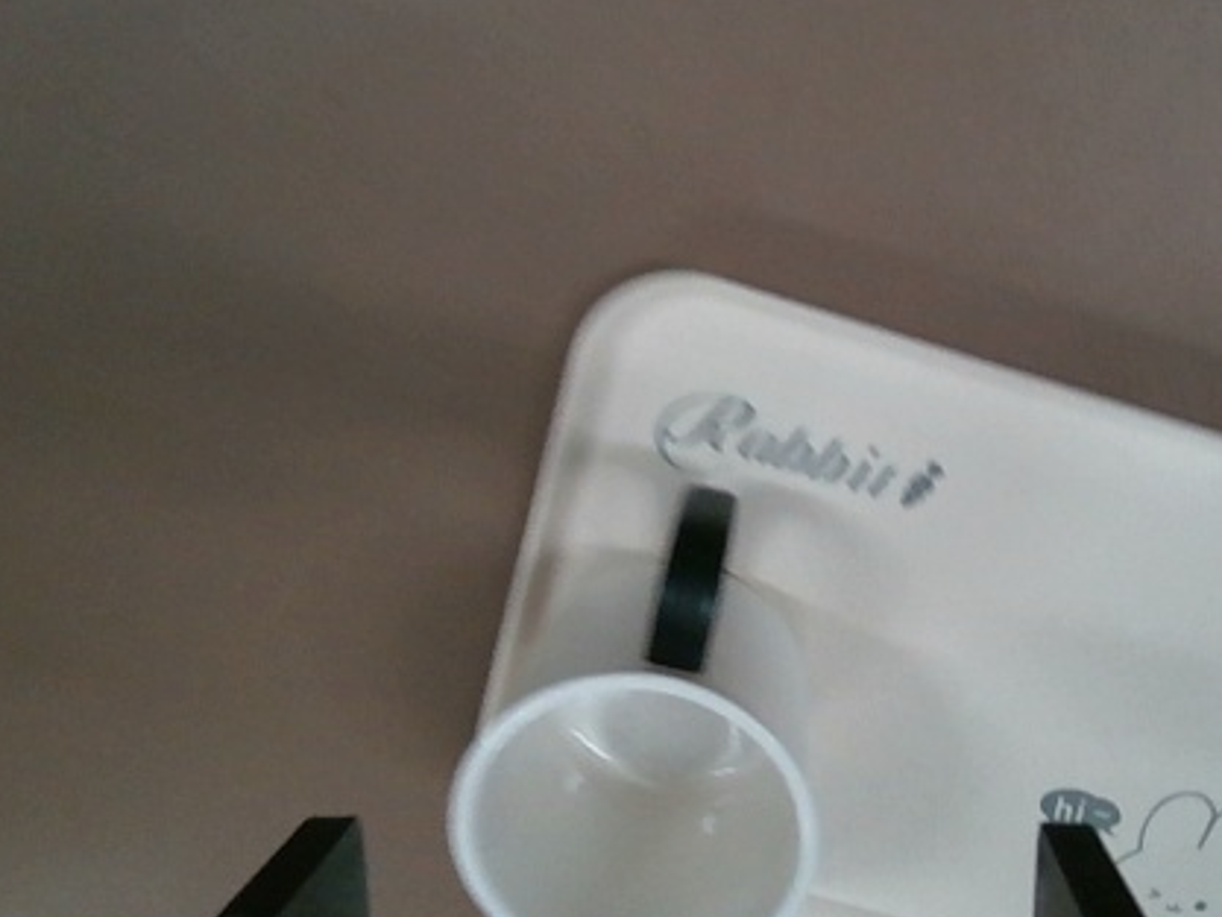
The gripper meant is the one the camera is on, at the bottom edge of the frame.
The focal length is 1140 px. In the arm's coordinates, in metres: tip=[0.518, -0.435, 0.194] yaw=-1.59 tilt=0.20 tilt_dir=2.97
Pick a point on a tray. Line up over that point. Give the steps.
Tray: at (1188, 640)
Going straight down, the gripper lands at: (755, 476)
Error right in the picture ≈ 0.137 m
Error up in the picture ≈ -0.057 m
Picture right, in the arm's axes = (cos(yaw), sin(yaw)) = (cos(-1.59), sin(-1.59)) = (-0.019, -1.000)
Picture up, in the arm's axes = (-sin(yaw), cos(yaw)) = (1.000, -0.019)
Move = error right × picture right + error up × picture up = 0.137 × (-0.019, -1.000) + (-0.057) × (1.000, -0.019) = (-0.060, -0.136) m
New position = tip + move = (0.518, -0.435) + (-0.060, -0.136) = (0.458, -0.571) m
Distance to move = √((-0.060)² + (-0.136)²) = 0.149 m
Lined up already (within 0.02 m)? 0.149 ≥ 0.02, so no
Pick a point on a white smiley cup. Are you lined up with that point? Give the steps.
White smiley cup: at (634, 836)
Going straight down, the gripper lands at: (755, 476)
Error right in the picture ≈ -0.039 m
Error up in the picture ≈ -0.105 m
Picture right, in the arm's axes = (cos(yaw), sin(yaw)) = (cos(-1.59), sin(-1.59)) = (-0.019, -1.000)
Picture up, in the arm's axes = (-sin(yaw), cos(yaw)) = (1.000, -0.019)
Move = error right × picture right + error up × picture up = -0.039 × (-0.019, -1.000) + (-0.105) × (1.000, -0.019) = (-0.104, 0.041) m
New position = tip + move = (0.518, -0.435) + (-0.104, 0.041) = (0.414, -0.394) m
Distance to move = √((-0.104)² + 0.041²) = 0.112 m
Lined up (within 0.02 m)? 0.112 ≥ 0.02, so no
